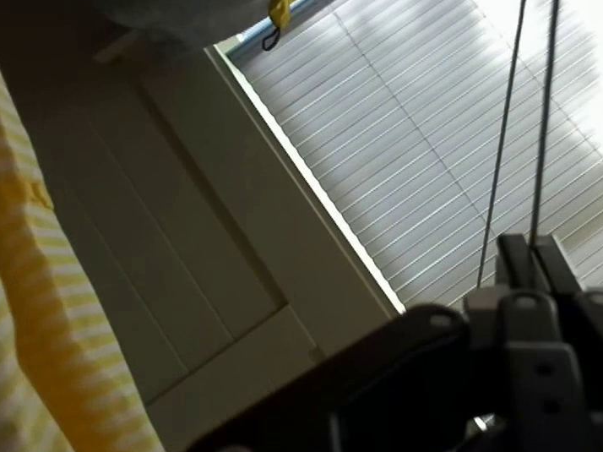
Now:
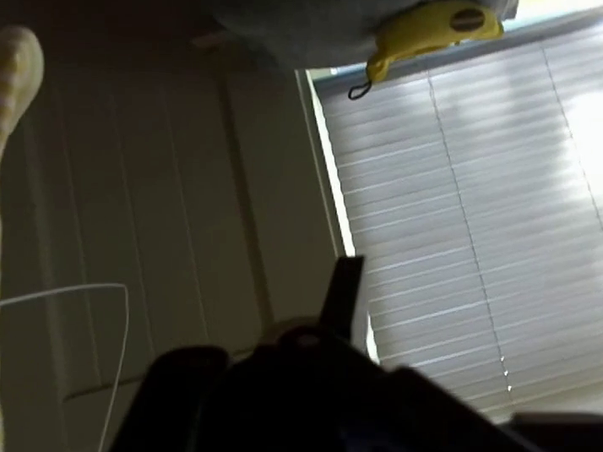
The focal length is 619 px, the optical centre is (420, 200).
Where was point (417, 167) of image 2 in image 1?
[355, 97]
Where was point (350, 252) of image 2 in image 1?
[322, 197]
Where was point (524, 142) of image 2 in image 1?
[443, 36]
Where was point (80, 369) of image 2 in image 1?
hidden
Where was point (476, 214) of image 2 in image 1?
[425, 118]
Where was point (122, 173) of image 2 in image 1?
[82, 207]
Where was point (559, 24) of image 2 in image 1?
out of view
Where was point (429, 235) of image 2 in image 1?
[389, 154]
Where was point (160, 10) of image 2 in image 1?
[52, 42]
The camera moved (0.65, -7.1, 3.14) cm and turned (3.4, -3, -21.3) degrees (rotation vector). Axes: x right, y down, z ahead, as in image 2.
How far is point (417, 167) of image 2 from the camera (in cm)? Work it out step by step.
In image 1: (355, 97)
Lens distortion: small
Corrected for the turn = (355, 97) rotated by (-3.4, 3, 21.3) degrees = (422, 123)
Parallax in y = 123 − 167 = -44 px
Pixels from centre = 123 − 200 = -77 px
Depth = (focal length × move down − pixels from centre × move ahead) / parallax = (619 × (-7.1) − (-77) × 3.14) / (-44) = (-4394.9 − (-241.78)) / (-44) = -4153.12 / (-44) = 94.4 cm
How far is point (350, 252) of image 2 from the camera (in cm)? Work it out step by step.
In image 1: (322, 197)
Lens distortion: small
Corrected for the turn = (322, 197) rotated by (-3.4, 3, 21.3) degrees = (355, 204)
Parallax in y = 204 − 252 = -48 px
Pixels from centre = 204 − 200 = 4 px
Depth = (focal length × move down − pixels from centre × move ahead) / parallax = (619 × (-7.1) − 4 × 3.14) / (-48) = (-4394.9 − 12.56) / (-48) = -4407.46 / (-48) = 91.8 cm
